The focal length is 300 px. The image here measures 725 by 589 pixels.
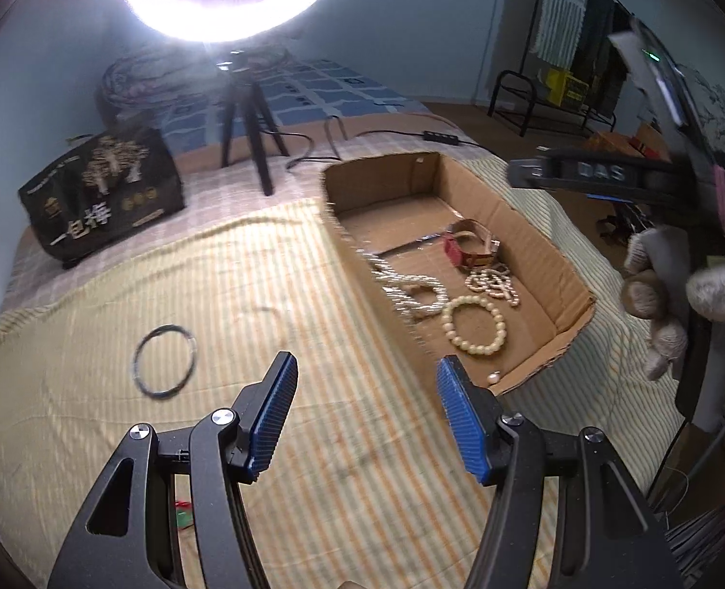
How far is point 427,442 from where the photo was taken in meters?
0.20

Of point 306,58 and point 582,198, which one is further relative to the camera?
point 306,58

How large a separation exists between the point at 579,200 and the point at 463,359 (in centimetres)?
137.1

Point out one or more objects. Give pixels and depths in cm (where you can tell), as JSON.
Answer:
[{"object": "red-strapped watch", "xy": [469, 242], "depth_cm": 32.0}, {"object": "thin dark ring", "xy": [165, 360]}, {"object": "pearl necklace", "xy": [491, 285]}, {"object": "tripod", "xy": [252, 123], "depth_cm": 32.0}, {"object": "black printed bag", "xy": [103, 191]}, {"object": "cream bead bracelet", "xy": [473, 331]}]

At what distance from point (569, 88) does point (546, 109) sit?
1.609ft

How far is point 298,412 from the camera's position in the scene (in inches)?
8.11

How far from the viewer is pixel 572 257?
12.96 inches

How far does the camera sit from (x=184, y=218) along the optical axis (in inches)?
13.06

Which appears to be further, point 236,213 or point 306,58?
point 306,58

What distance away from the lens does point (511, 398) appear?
0.22 meters

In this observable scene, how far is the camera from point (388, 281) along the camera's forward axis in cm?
25.9

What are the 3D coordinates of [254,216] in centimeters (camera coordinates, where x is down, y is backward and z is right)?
(-8.9, -32.0, -12.5)

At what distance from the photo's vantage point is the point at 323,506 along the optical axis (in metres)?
0.17

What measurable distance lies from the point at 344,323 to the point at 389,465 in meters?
0.12

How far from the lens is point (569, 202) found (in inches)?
41.55

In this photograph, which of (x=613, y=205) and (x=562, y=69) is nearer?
(x=613, y=205)

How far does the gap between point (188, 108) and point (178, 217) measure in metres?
0.65

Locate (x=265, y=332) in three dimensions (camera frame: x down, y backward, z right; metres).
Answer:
(0.033, -0.244, -0.083)
